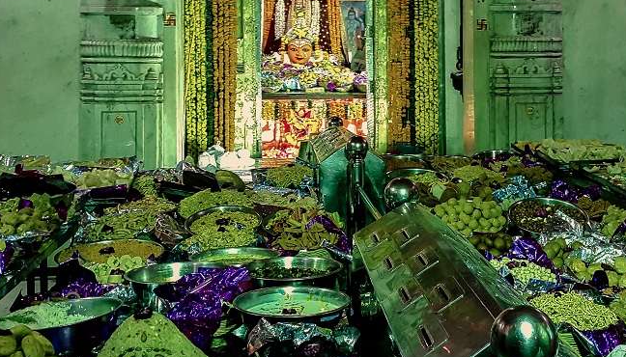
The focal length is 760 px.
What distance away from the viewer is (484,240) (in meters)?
2.81

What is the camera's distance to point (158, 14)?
6.03 metres

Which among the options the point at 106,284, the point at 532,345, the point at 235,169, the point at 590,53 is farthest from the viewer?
the point at 590,53

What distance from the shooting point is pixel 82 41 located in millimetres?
5971

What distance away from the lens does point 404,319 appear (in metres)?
1.35

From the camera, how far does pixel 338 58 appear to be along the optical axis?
280 inches

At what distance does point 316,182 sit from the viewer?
13.8ft

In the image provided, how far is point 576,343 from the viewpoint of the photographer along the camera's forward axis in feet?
6.51

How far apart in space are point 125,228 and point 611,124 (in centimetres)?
499

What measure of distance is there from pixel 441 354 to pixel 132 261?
5.26 feet

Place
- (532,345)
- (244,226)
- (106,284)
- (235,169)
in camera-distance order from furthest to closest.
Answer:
(235,169), (244,226), (106,284), (532,345)

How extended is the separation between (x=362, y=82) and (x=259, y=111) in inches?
41.9

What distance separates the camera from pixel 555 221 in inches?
121

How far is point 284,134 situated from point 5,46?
2.45 meters

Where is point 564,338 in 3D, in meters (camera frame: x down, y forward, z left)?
(0.42, 1.98, -0.66)

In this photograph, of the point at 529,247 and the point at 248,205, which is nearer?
the point at 529,247

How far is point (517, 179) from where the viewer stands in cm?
368

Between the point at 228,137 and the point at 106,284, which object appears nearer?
the point at 106,284

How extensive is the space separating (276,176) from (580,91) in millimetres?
3423

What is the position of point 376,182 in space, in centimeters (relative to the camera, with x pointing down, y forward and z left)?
(2, 356, -30)

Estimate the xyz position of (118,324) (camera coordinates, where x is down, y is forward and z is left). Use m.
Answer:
(0.38, 1.98, 0.51)

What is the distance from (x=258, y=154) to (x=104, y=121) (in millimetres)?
1318
